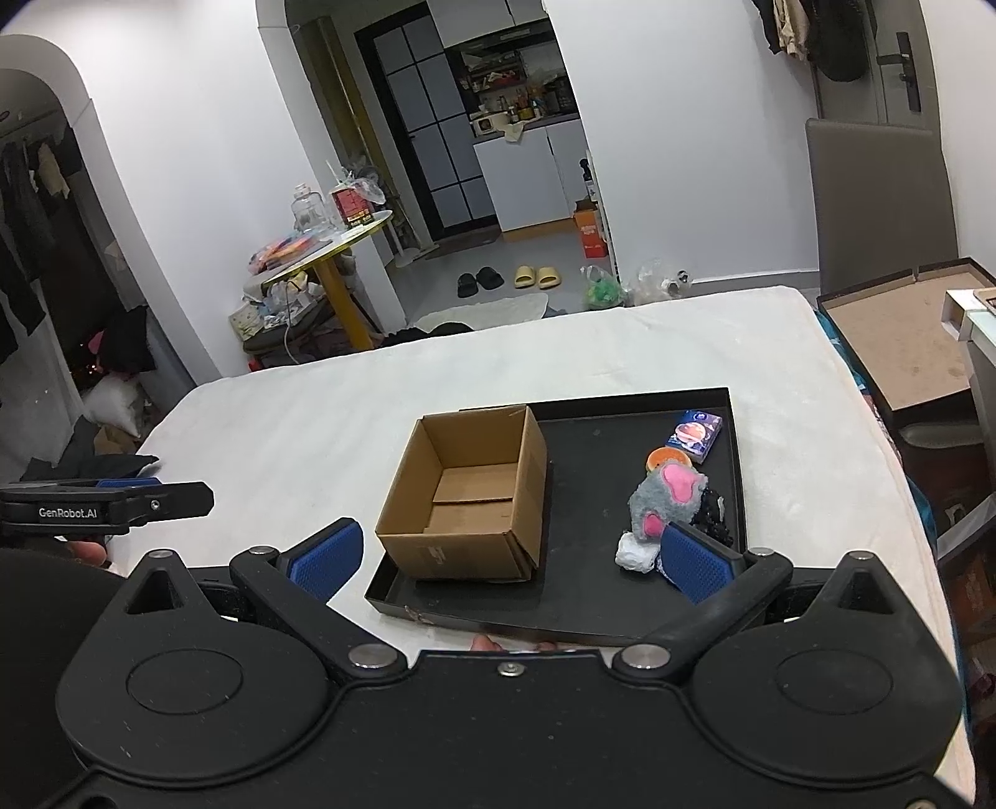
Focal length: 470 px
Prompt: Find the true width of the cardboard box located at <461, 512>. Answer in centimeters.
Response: Roughly 16.2 cm

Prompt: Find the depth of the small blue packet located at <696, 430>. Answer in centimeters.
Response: Roughly 49.6 cm

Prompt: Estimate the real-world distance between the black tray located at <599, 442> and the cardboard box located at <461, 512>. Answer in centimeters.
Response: Roughly 18.8 cm

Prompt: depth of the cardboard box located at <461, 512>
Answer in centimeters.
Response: Roughly 53.2 cm

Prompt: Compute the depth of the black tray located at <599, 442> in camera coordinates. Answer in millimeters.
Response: Roughly 565 mm

